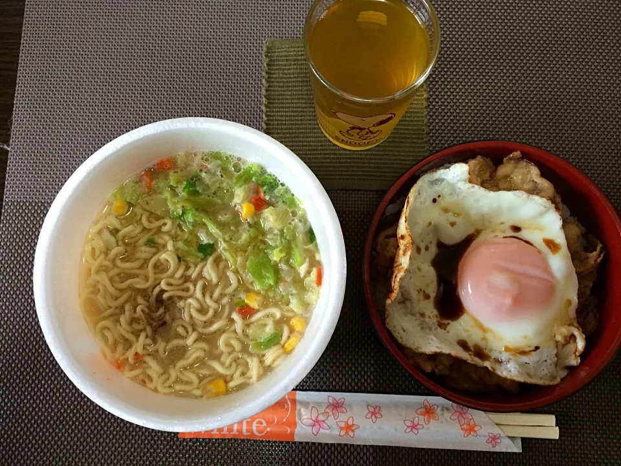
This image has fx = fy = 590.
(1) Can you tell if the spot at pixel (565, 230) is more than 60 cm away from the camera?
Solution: Nope.
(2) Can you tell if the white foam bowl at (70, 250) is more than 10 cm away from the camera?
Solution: Yep.
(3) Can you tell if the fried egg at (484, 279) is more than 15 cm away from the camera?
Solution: Yep.
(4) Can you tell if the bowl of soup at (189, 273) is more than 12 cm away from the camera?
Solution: Yep.
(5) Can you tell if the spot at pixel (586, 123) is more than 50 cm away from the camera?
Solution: Nope.
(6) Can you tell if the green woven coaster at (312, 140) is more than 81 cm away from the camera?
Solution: Nope.
